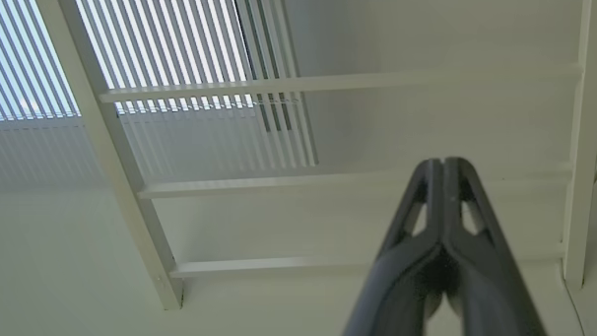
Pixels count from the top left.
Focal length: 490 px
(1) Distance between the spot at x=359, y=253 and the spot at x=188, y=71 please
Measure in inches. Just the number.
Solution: 20.0
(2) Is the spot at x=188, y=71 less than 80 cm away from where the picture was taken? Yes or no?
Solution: No
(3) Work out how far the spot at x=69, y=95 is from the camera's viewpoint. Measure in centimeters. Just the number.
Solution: 129.3
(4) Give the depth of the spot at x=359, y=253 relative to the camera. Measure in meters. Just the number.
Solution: 1.038
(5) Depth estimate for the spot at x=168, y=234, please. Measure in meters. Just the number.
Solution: 1.180
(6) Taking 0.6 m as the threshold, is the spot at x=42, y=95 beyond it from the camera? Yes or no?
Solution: Yes
